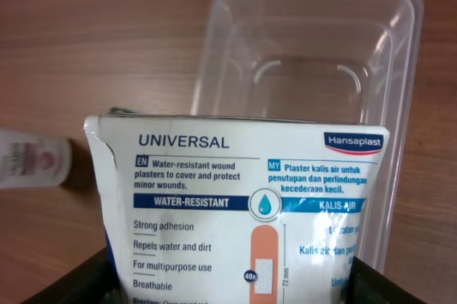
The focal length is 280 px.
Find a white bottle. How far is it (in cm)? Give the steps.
Location: (9, 158)
Edges: (15, 131), (15, 187)
Size in the image = 187 - 131 = 56 px
Physical size ≈ 5.8 cm
Distance = focal length · physical size / size in the image = 280 · 5.8 / 56 = 29.0 cm
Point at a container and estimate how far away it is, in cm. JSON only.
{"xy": [310, 55], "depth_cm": 27.3}
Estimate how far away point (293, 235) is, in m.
0.07
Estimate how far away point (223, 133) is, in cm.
7.0
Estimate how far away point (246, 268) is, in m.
0.07
